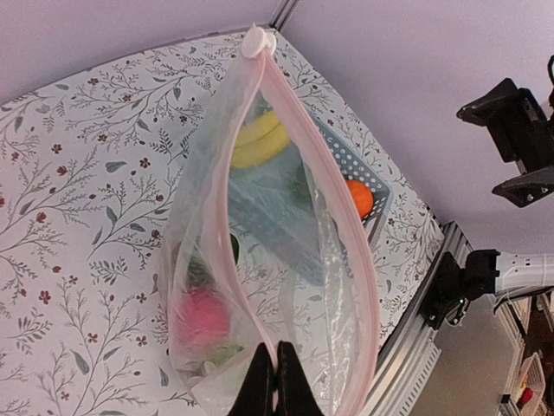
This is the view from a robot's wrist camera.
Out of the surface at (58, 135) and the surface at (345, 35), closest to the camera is the surface at (58, 135).
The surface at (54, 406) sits 9 inches from the camera.
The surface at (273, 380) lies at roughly 3 inches from the camera.
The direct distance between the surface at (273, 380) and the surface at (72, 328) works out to 13 inches.
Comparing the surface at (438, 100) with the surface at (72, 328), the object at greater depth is the surface at (438, 100).
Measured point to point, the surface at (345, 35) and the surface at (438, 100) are 11 inches apart.
